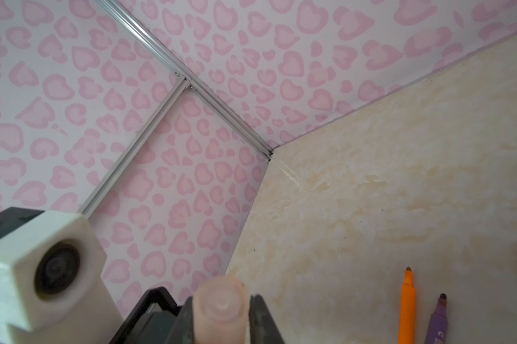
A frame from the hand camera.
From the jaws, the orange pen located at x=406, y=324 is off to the right as seen in the photo.
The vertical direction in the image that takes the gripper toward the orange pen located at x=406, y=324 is down.
